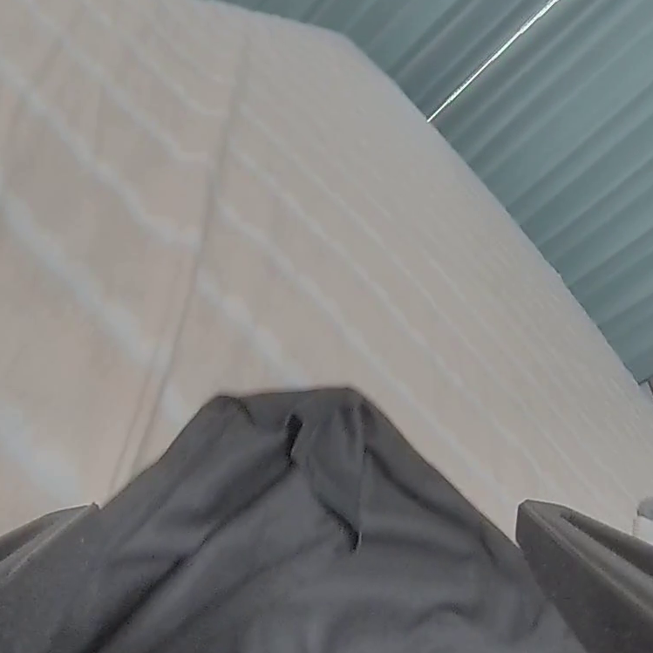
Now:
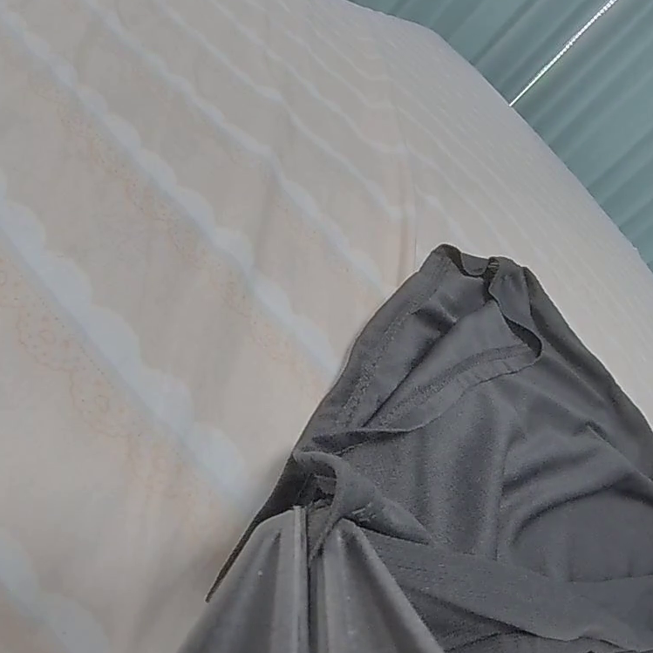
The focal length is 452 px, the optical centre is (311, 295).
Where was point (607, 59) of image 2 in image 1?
[536, 70]
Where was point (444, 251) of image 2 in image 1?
[221, 403]
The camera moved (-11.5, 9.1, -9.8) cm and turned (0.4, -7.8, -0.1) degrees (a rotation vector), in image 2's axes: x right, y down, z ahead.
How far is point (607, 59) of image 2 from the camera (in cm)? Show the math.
Match in image 1: (536, 70)
Lens distortion: too large to triangulate
Depth by eye ≈ 123.2 cm
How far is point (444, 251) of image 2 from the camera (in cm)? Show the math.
Match in image 1: (221, 403)
Lens distortion: small
Corrected for the turn = (221, 403) rotated by (-0.4, 7.8, 0.1) degrees = (283, 404)
Shift in x = 283 - 444 = -161 px
Pixels from centre = 283 - 311 = -28 px
Depth = (focal length * move right - pixels from centre * move ahead) / shift = (452 * (-11.5) - (-28) * (-9.8)) / (-161) = (-5198 - 274.4) / (-161) = -5472.4 / (-161) = 34.0 cm
